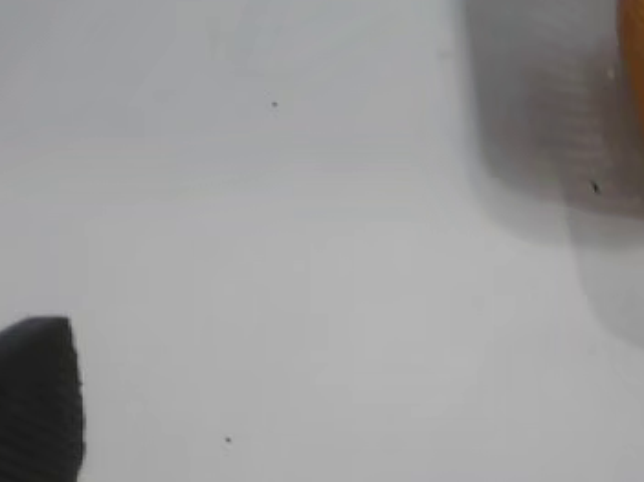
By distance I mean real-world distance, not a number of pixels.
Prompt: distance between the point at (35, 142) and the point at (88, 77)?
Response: Approx. 46 mm

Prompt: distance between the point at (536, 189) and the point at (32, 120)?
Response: Approx. 241 mm

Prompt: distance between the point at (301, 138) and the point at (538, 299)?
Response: Approx. 139 mm

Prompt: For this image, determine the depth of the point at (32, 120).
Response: Approx. 465 mm

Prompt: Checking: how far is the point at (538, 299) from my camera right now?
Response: Approx. 405 mm

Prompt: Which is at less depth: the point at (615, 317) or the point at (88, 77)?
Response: The point at (615, 317)

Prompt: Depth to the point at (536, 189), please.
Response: Approx. 440 mm

